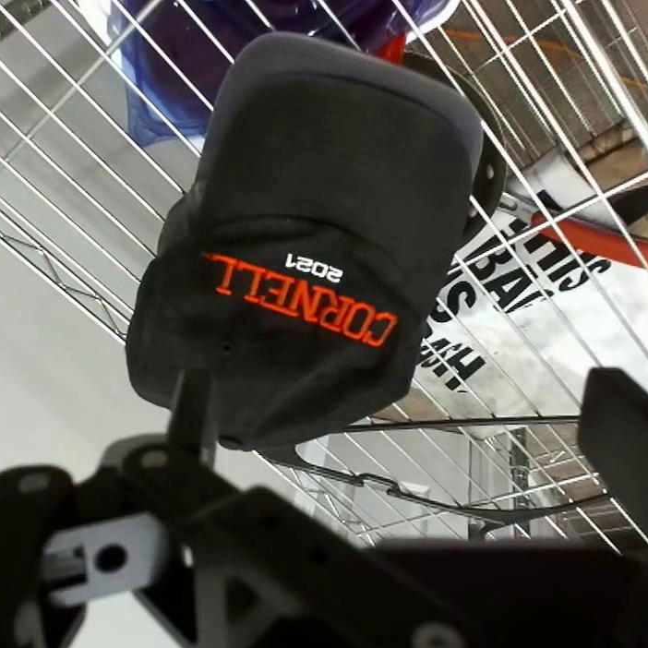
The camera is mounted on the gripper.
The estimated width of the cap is 6.9 inches.
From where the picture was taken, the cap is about 14.4 inches away.
